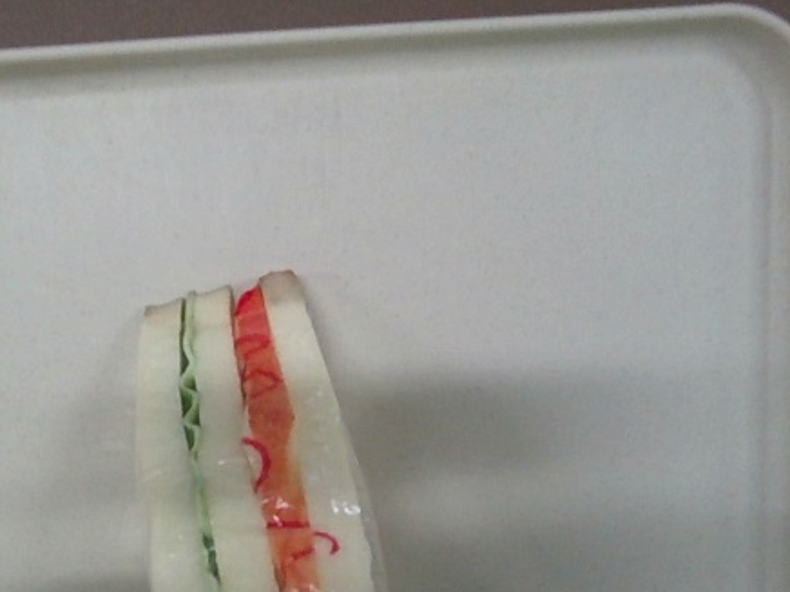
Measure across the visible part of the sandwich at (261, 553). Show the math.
Real span ~ 4.8 cm
Opposite edges: (149, 565), (376, 541)
Span in pixels = sqrt((376 - 149)**2 + (565 - 541)**2) = 228 px
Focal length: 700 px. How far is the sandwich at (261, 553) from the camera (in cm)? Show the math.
Depth = focal length * real span / span in pixels = 700 * 4.8 / 228 = 14.7 cm
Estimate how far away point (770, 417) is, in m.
0.234
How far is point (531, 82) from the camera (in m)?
0.211
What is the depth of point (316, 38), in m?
0.200
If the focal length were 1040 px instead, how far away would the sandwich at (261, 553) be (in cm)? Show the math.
Depth = focal length * real span / span in pixels = 1040 * 4.8 / 228 = 21.9 cm
